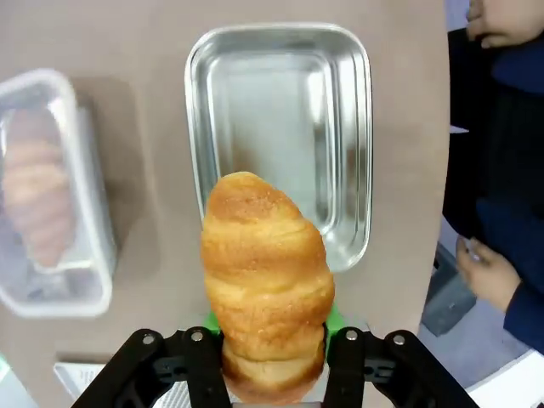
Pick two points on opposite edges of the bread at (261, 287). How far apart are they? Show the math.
True span ≈ 4.5 cm
Edges: (209, 299), (330, 273)
Apparent span = √((330 - 209)² + (299 - 273)²) = 124 px
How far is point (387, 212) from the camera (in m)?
0.301
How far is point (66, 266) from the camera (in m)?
0.248
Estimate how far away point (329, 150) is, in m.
0.264
